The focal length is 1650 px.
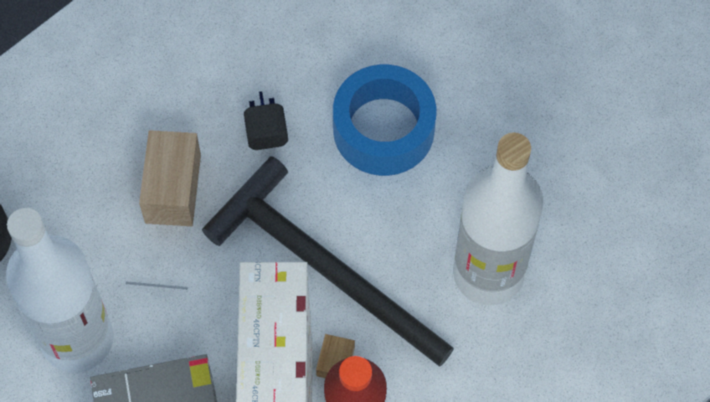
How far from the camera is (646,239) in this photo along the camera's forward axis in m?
1.762

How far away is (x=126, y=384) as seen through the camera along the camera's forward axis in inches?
63.43

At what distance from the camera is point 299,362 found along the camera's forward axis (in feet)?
4.802

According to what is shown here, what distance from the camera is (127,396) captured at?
1606 mm

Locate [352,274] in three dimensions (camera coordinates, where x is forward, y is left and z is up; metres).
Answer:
(1.719, 0.003, -0.076)

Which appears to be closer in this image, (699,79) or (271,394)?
(271,394)

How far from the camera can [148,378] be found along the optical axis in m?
1.614

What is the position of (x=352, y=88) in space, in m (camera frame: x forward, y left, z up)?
(1.781, 0.003, 0.121)

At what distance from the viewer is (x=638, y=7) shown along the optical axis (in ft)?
6.163

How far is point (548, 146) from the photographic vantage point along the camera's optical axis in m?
1.806

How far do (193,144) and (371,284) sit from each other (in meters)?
0.240

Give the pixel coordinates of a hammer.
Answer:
(318, 258)

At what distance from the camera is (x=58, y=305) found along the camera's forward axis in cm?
153.0

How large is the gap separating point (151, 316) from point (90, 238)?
0.112 meters

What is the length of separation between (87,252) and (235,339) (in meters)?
0.188

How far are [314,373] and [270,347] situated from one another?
239 millimetres

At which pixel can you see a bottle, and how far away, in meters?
[355,382], 1.533 meters

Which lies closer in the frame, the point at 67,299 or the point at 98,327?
the point at 67,299

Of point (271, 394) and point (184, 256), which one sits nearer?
point (271, 394)
